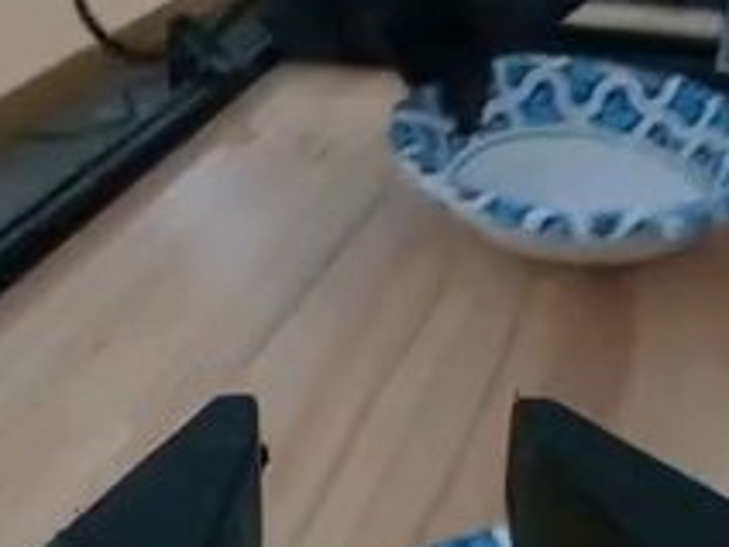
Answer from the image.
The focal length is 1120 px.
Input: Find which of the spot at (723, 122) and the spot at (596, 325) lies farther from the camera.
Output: the spot at (723, 122)
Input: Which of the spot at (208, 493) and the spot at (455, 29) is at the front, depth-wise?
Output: the spot at (208, 493)
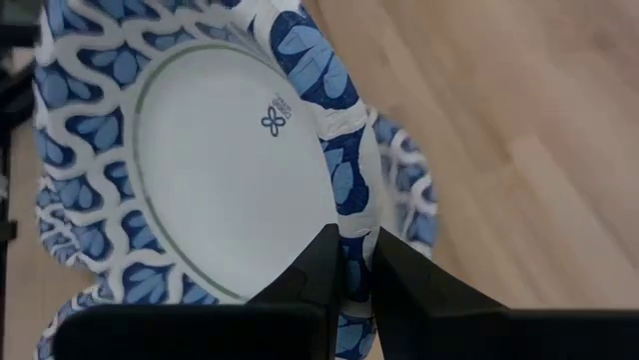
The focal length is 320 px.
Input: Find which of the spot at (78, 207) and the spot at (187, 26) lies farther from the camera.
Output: the spot at (78, 207)
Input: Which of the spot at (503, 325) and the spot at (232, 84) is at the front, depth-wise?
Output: the spot at (503, 325)
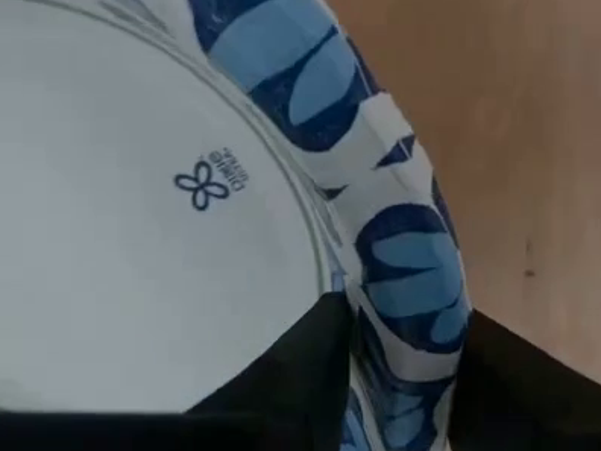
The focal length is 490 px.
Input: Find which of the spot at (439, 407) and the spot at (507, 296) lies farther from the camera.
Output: the spot at (507, 296)
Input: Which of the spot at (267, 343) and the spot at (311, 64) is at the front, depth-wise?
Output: the spot at (311, 64)
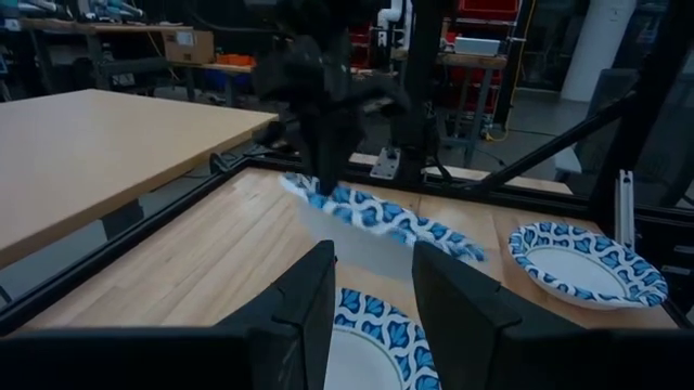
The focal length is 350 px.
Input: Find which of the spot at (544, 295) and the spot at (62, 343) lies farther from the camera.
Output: the spot at (544, 295)
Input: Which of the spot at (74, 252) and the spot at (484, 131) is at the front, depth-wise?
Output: the spot at (74, 252)
